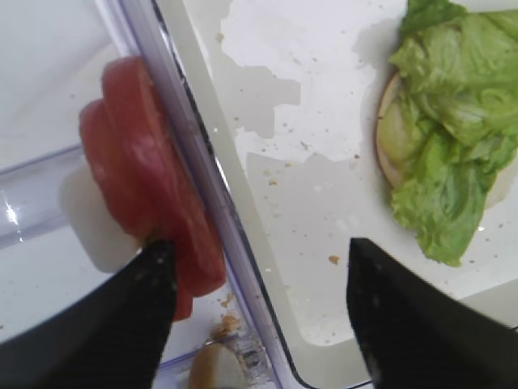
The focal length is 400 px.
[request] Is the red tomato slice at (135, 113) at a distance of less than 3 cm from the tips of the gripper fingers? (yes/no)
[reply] No
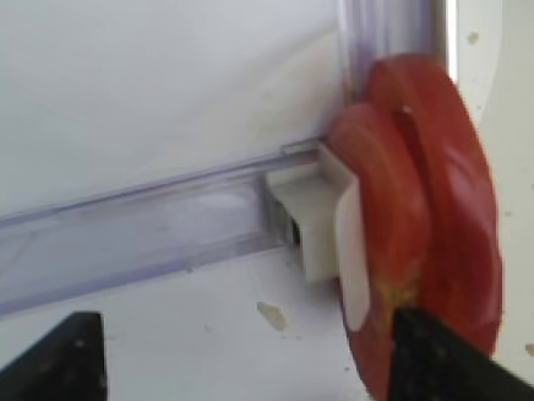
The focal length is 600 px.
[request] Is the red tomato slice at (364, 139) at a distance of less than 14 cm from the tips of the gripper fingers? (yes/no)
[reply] Yes
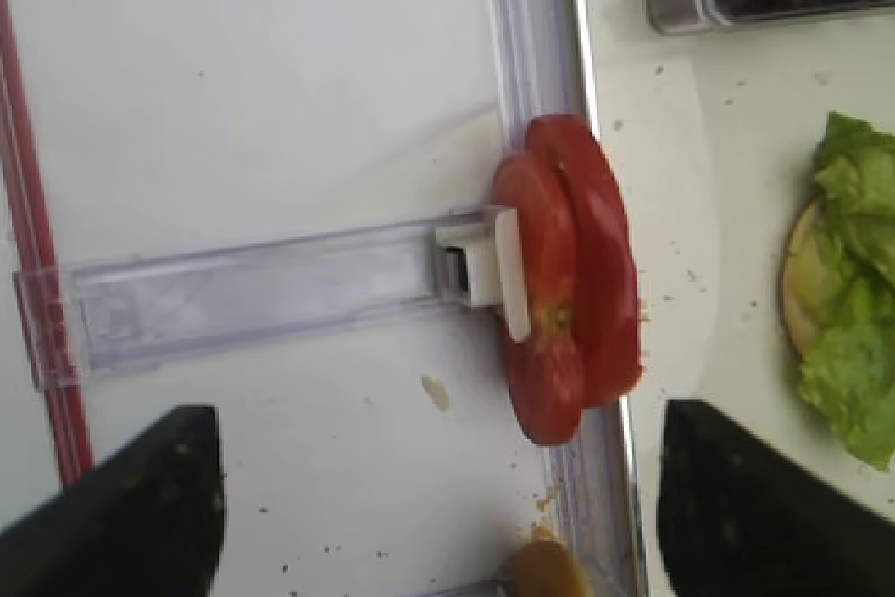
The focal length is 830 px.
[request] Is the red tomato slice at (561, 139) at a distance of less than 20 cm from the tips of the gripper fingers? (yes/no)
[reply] Yes
